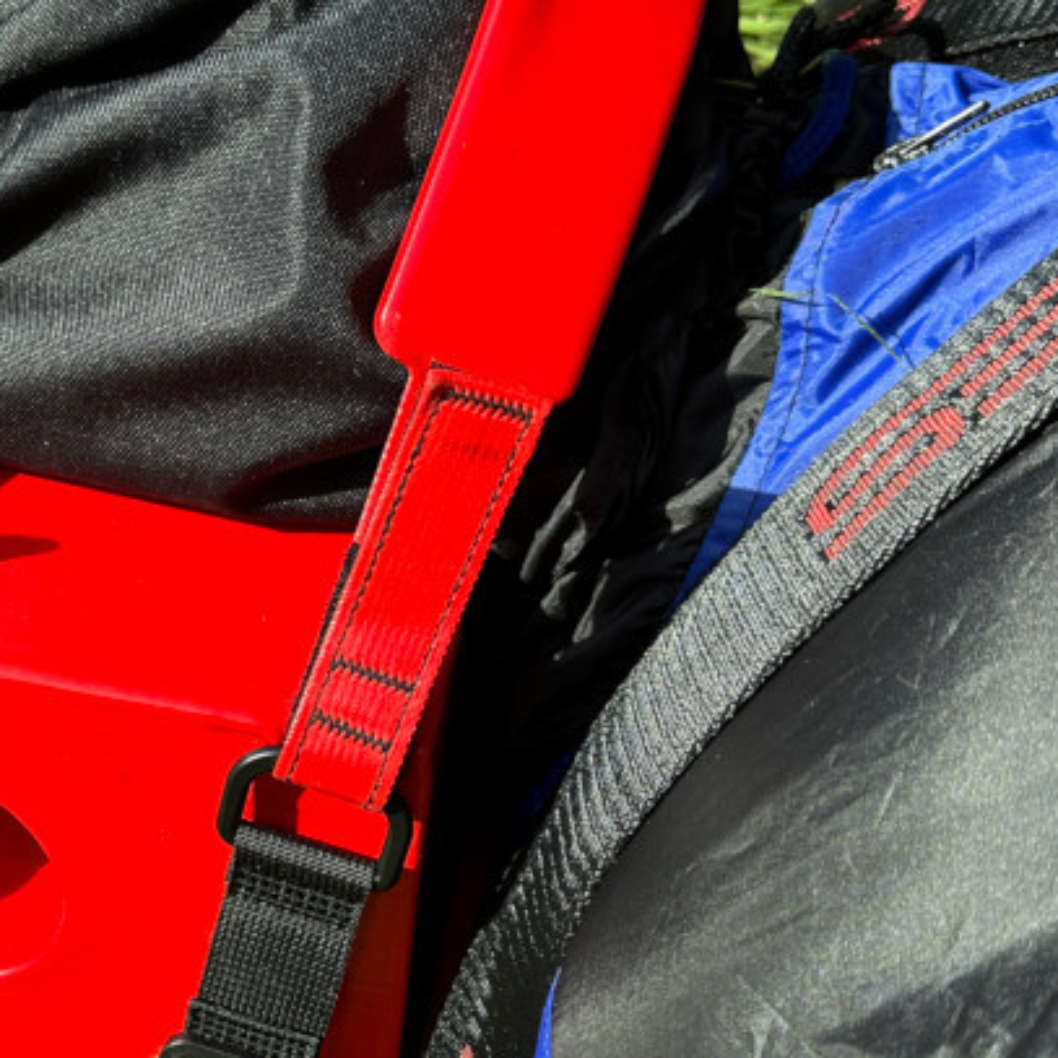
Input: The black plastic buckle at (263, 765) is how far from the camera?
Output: roughly 65.5 centimeters
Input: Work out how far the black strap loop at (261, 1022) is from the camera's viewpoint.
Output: roughly 69.5 centimeters
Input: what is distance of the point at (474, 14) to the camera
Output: roughly 66.2 centimeters
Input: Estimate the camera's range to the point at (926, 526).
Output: roughly 59.8 centimeters
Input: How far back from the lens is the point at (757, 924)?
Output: roughly 59.7 centimeters
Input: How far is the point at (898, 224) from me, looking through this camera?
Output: roughly 65.9 centimeters
